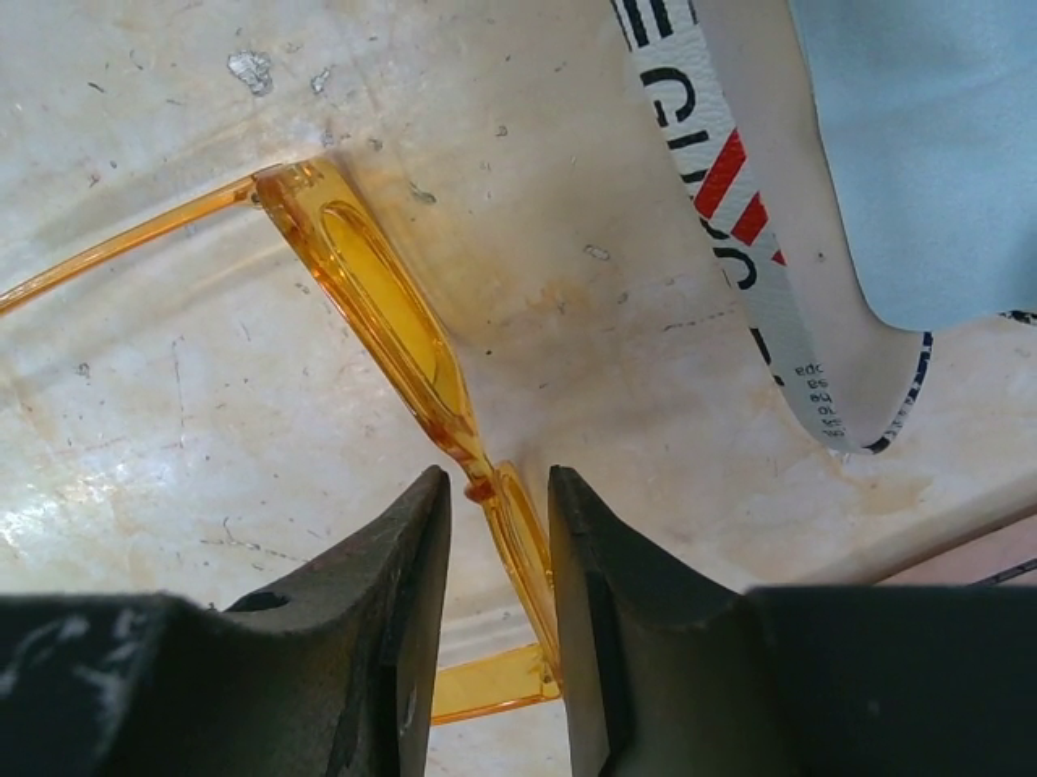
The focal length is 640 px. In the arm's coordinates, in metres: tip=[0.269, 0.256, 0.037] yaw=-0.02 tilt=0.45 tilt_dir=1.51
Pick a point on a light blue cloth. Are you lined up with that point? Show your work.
Light blue cloth: at (924, 81)
Spot straight below the gripper: (501, 430)
Error right in the image ≈ 0.078 m
Error up in the image ≈ 0.086 m
Image right, in the arm's axes = (cos(yaw), sin(yaw)) = (cos(-0.02), sin(-0.02)) = (1.000, -0.020)
Image up, in the arm's axes = (-sin(yaw), cos(yaw)) = (0.020, 1.000)
Move = error right * image right + error up * image up = 0.078 * (1.000, -0.020) + 0.086 * (0.020, 1.000) = (0.080, 0.084) m
Target = tip + move = (0.269, 0.256) + (0.080, 0.084) = (0.349, 0.340) m
Length of the move = sqrt(0.080^2 + 0.084^2) = 0.116 m
Lined up (within 0.02 m)? 0.116 >= 0.02, so no
